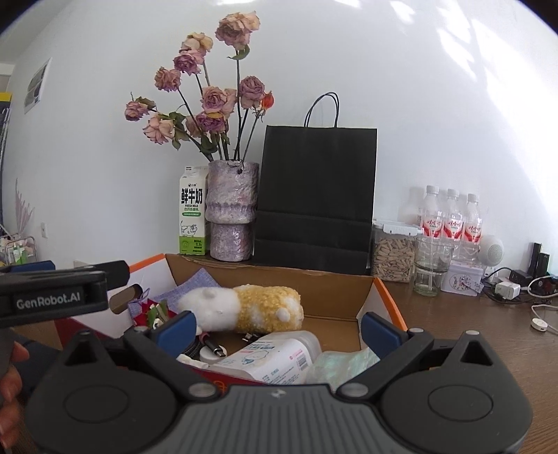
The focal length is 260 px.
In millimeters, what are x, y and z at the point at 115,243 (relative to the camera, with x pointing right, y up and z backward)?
(-640, 35, -872)

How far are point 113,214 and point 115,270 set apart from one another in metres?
0.89

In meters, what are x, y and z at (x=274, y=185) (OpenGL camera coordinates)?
(-0.011, 0.148, -0.567)

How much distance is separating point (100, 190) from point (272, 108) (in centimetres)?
75.2

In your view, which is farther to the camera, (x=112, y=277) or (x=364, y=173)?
(x=364, y=173)

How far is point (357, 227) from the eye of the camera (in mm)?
530

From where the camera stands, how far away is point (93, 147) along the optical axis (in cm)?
82.3

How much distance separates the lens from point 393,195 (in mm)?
604

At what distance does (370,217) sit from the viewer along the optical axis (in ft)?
1.69

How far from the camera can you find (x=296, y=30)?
0.56 meters

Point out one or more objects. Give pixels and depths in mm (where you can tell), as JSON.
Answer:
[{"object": "desk", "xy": [488, 335]}, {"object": "white bottle", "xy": [272, 359], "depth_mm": 181}, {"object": "cardboard box", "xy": [334, 300], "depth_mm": 359}]

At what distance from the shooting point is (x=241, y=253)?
0.64m

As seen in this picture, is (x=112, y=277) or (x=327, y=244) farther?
(x=327, y=244)

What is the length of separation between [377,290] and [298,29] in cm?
74.6

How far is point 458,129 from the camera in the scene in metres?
0.51

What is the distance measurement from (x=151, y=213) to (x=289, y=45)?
0.69 m

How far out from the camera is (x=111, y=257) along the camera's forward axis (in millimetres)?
895

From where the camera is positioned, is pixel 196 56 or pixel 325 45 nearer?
pixel 196 56
